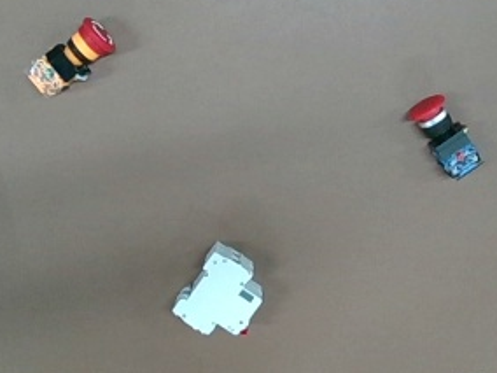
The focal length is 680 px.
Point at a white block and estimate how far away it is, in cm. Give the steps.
Position in the image: (219, 293)
Endpoints: (199, 331), (250, 258)
Size in the image = sqrt((250 - 199)**2 + (331 - 258)**2) = 89 px
Real size ~ 8.5 cm
Distance from the camera = focal length * real size / size in the image = 680 * 8.5 / 89 = 64.9 cm
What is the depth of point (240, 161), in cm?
65.9
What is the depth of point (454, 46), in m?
0.652
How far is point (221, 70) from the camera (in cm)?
64.4
